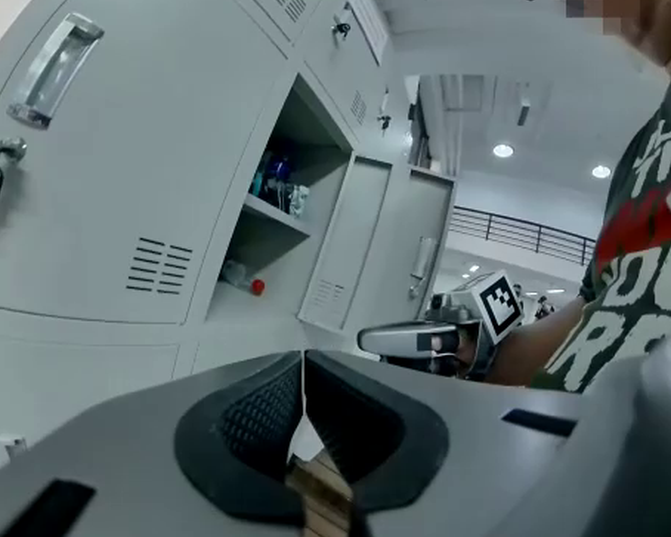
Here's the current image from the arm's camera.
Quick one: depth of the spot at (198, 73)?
about 0.161 metres
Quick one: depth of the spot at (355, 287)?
about 0.502 metres
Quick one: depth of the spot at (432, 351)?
about 0.225 metres
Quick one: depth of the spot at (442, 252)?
about 0.483 metres
